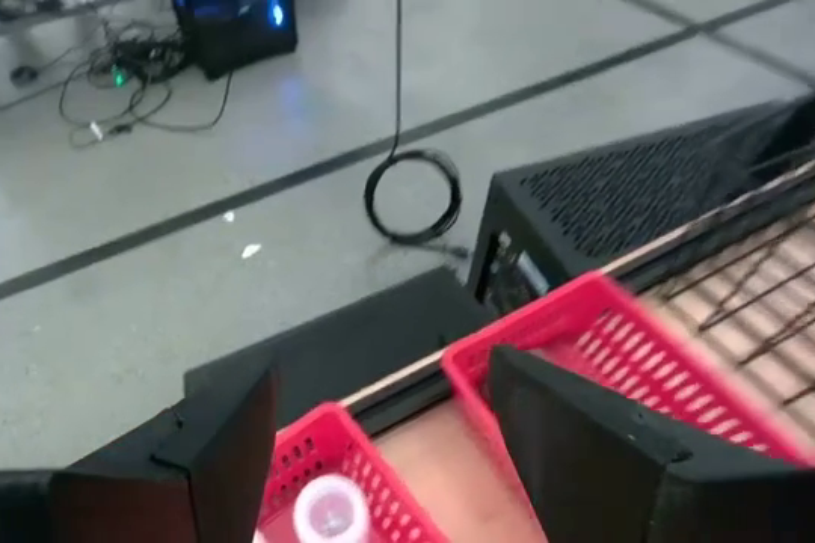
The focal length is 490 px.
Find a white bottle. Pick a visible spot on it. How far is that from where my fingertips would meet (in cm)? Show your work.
Where the fingertips would meet: at (385, 362), depth ≈ 11.0 cm
White bottle: at (331, 513), depth ≈ 20.4 cm
Ahead = object depth - fingertip depth = 20.4 - 11.0 = 9.4 cm
Right of the fingertips ≈ -1.4 cm
Down from the fingertips ≈ 8.0 cm
Total distance = √(ahead² + right² + down²) = √(9.4² + (-1.4)² + 8.0²) = 12.4 cm
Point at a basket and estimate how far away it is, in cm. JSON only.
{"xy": [325, 445], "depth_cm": 24.8}
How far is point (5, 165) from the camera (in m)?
1.796
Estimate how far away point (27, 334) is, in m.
1.329
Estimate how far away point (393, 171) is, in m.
1.561
